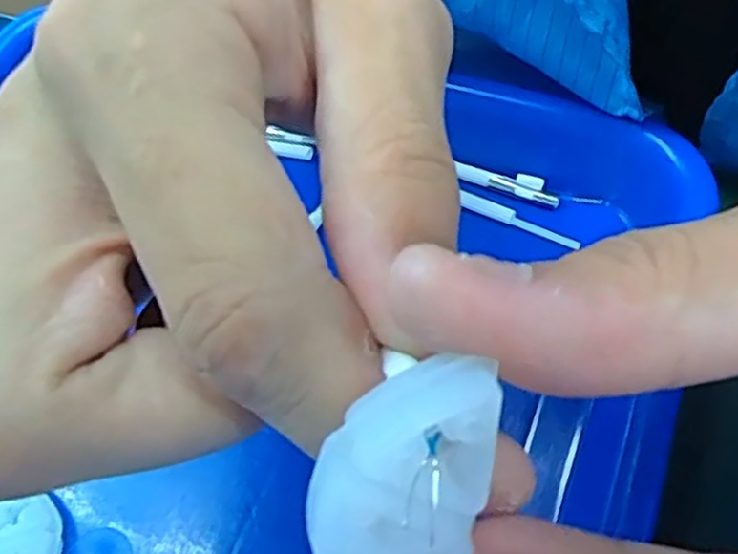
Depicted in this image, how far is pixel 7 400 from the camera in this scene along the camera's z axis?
0.091m

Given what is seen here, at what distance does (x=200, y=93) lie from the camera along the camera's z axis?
0.319 feet

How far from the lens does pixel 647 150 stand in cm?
20.9

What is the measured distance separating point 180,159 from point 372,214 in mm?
25

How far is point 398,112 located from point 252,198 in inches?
1.09

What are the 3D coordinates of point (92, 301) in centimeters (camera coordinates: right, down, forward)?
(-3.6, 0.3, 10.2)

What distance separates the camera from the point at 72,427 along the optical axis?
0.306 feet

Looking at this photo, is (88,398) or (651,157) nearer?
(88,398)

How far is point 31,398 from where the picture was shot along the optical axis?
92 mm

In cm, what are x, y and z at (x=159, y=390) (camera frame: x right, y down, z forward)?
(-2.6, 1.4, 9.8)

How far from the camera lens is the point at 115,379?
0.097 metres

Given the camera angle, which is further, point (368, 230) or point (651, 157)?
point (651, 157)

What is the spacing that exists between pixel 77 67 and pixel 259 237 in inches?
1.33

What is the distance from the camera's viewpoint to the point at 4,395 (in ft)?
0.301

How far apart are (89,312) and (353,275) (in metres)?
0.035

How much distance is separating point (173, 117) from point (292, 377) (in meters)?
0.036

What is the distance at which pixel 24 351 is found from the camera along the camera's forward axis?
3.74 inches

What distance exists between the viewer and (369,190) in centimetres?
10.1

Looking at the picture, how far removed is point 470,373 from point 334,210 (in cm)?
3.4

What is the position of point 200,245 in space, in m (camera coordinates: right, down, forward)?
(-0.020, -0.004, 0.090)
